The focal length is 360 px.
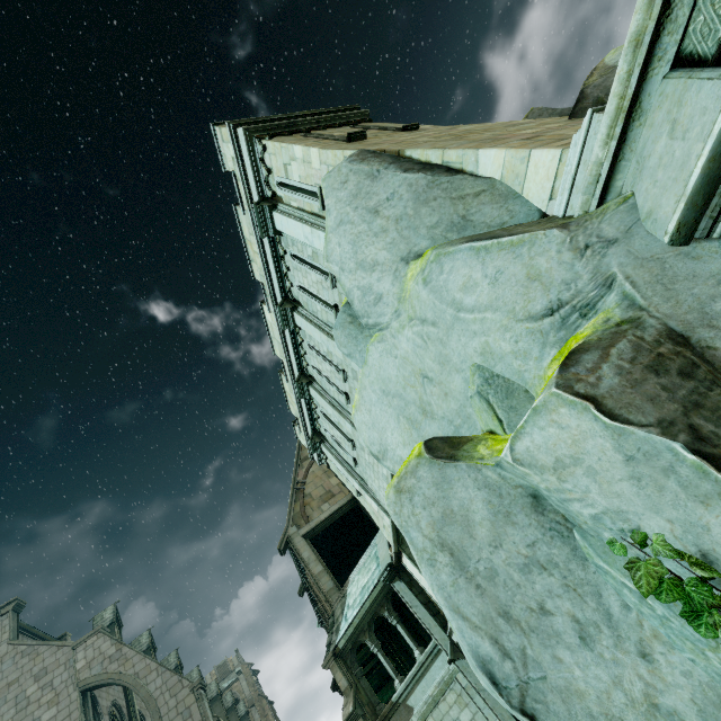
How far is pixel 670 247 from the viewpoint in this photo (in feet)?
8.25

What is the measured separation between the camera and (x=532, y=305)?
3.08m

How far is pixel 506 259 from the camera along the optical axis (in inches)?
132

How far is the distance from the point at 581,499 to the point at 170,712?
962 inches

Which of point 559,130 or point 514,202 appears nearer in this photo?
point 514,202

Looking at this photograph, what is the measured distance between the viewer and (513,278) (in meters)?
3.26

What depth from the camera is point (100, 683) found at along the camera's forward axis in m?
18.5

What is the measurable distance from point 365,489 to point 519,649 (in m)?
11.3

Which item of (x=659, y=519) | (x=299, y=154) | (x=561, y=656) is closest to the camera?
(x=659, y=519)

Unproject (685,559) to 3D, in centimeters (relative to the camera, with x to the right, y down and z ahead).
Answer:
(171, 105, 190)

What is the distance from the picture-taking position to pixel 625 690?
2342mm

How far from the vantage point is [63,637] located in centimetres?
2536

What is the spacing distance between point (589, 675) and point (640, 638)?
0.46m

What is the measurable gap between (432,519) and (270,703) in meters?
73.4

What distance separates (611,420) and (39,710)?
28.9m

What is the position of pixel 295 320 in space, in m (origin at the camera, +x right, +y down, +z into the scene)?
(-2.10, -1.30, 11.70)

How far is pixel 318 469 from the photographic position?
2217 centimetres

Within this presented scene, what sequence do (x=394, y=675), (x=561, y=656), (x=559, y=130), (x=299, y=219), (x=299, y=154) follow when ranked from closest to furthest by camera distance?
1. (x=561, y=656)
2. (x=559, y=130)
3. (x=299, y=154)
4. (x=299, y=219)
5. (x=394, y=675)

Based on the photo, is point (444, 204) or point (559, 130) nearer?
point (444, 204)

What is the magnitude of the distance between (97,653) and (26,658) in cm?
397

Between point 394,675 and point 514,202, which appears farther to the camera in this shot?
point 394,675

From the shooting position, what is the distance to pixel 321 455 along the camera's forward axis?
17094 mm

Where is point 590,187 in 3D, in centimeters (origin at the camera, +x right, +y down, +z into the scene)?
(195, -147, 306)
